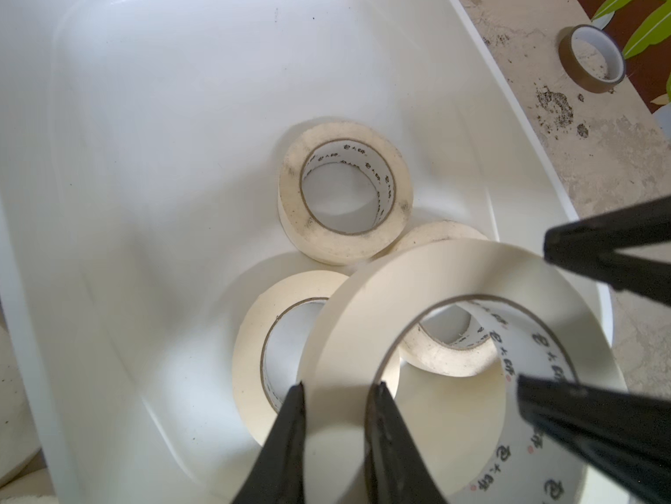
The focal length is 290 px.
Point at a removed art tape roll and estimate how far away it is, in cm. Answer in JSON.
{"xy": [342, 141], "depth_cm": 25.3}
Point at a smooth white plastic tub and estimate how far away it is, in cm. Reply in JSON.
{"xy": [138, 94], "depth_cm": 25.9}
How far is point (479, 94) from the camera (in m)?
0.246
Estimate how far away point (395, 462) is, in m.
0.065
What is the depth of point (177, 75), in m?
0.271
